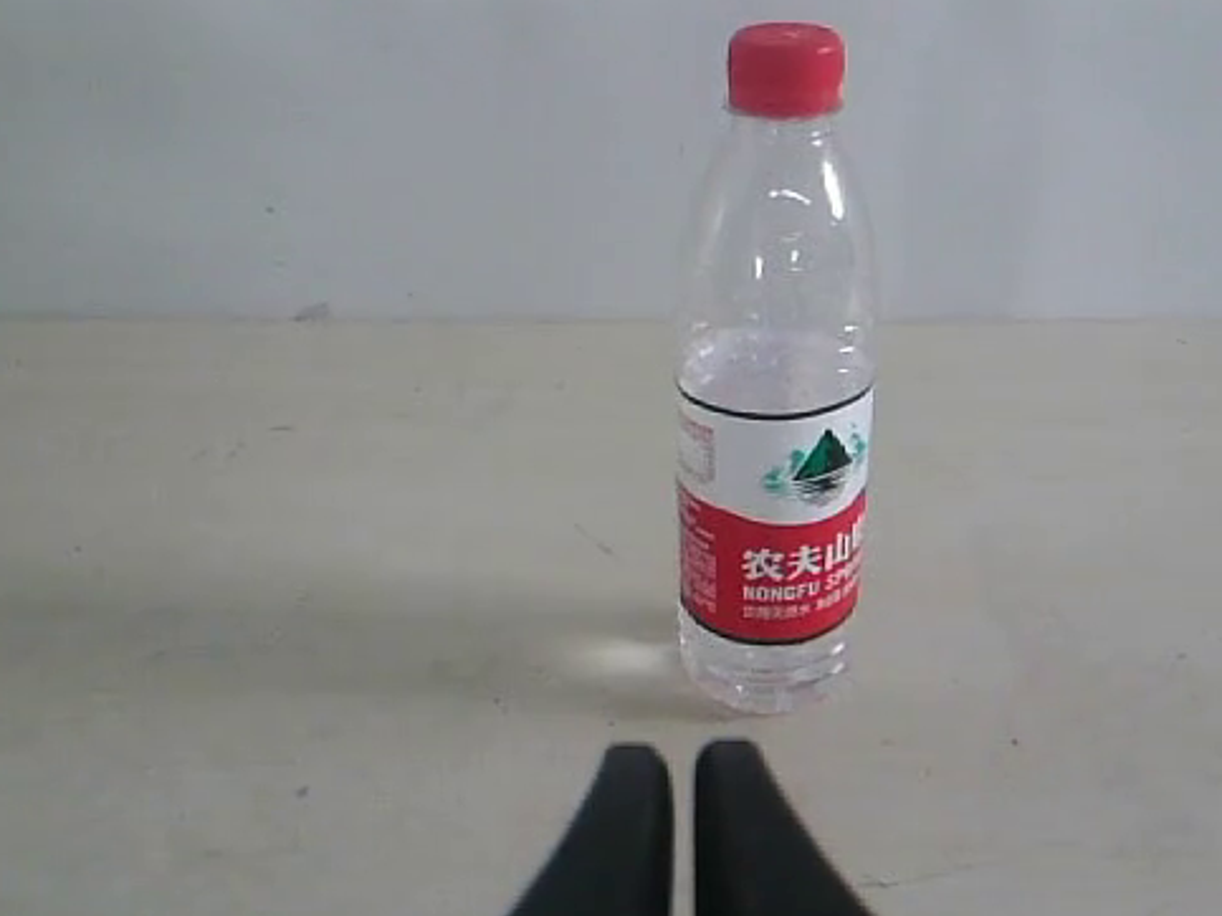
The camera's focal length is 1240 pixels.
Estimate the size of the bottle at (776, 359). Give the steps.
Actual size ≈ 22.6 cm
Edges: (776, 24), (776, 712)
Size in pixels = 712 - 24 = 688 px
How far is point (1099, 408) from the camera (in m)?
0.62
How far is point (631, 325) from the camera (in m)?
0.70
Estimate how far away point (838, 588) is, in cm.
41.9
